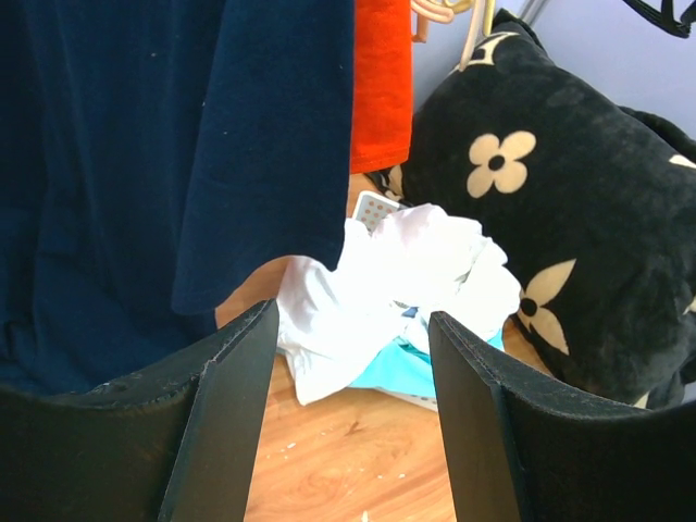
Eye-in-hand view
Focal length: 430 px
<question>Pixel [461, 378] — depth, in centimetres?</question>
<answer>Approximately 10.4 centimetres.</answer>
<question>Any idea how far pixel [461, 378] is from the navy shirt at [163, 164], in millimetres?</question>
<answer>Looks like 263 millimetres.</answer>
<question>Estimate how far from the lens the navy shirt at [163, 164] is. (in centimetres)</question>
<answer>The depth is 29.0 centimetres.</answer>
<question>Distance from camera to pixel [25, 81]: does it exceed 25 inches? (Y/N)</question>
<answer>N</answer>
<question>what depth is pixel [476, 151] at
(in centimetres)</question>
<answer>The depth is 65.2 centimetres.</answer>
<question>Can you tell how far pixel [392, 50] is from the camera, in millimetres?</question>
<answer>Somewhere near 244 millimetres.</answer>
